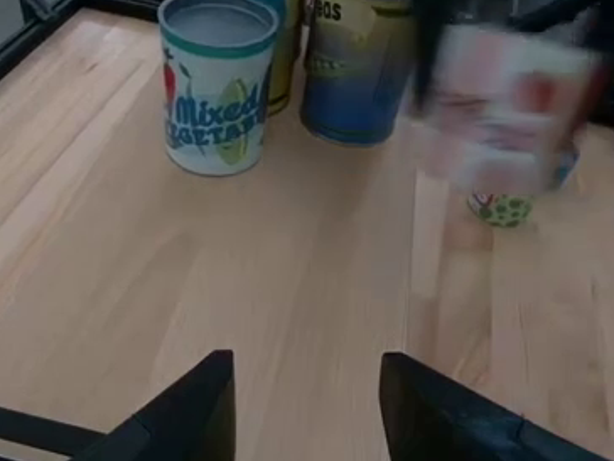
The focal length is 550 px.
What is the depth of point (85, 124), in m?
0.593
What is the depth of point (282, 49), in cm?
34.1
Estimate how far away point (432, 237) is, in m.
0.530
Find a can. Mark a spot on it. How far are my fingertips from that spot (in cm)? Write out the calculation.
Where the fingertips would meet: pixel (317, 382), depth ≈ 11.0 cm
Can: pixel (220, 27), depth ≈ 29.8 cm
Forward = object depth - fingertip depth = 29.8 - 11.0 = 18.8 cm
Right of the fingertips ≈ -3.6 cm
Down from the fingertips ≈ -16.1 cm
Distance = sqrt(forward^2 + right^2 + down^2) = sqrt(18.8^2 + (-3.6)^2 + (-16.1)^2) = 25.0 cm
